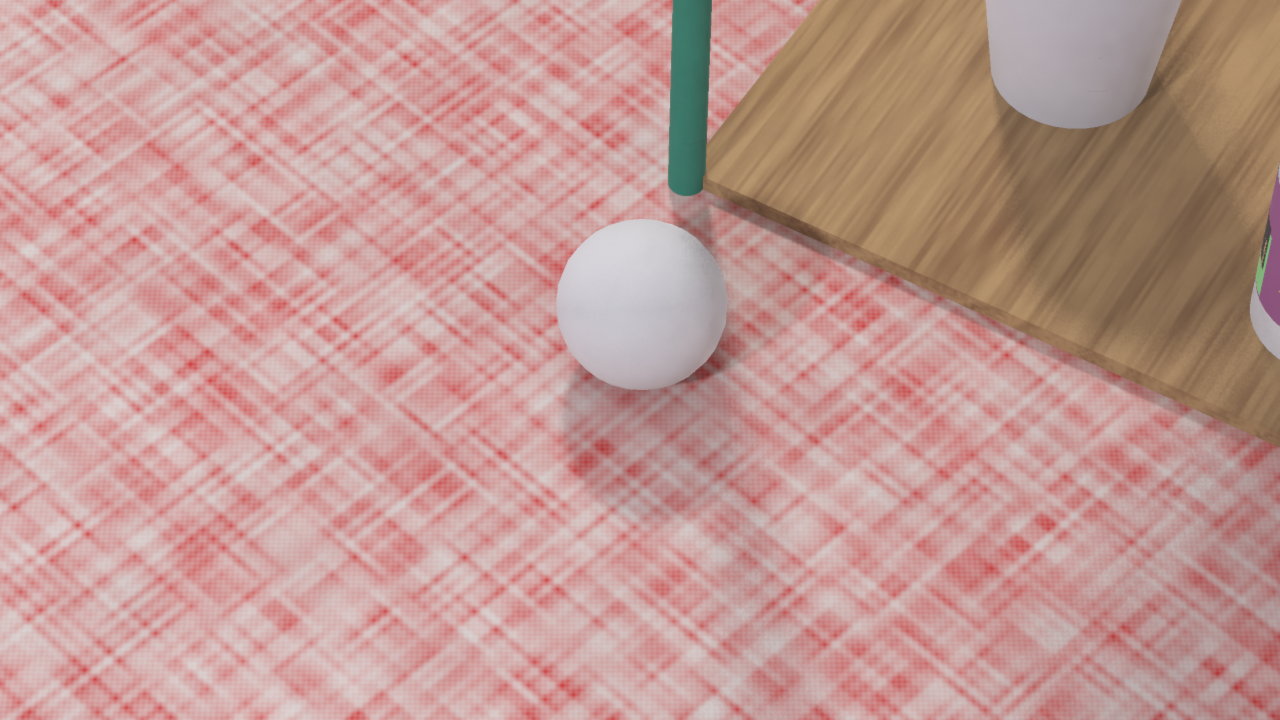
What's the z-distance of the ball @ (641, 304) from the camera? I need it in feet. 4.1 feet.
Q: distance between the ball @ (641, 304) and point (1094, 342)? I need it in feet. Estimated: 0.5 feet.
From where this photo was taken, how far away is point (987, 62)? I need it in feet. It's about 4.5 feet away.
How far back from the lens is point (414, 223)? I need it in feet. It's about 4.4 feet away.
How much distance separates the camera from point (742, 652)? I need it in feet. About 4.0 feet from the camera.
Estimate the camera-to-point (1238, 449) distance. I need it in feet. It's about 4.2 feet away.
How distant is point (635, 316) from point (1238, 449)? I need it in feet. About 0.7 feet.
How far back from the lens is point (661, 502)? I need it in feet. Approximately 4.2 feet.
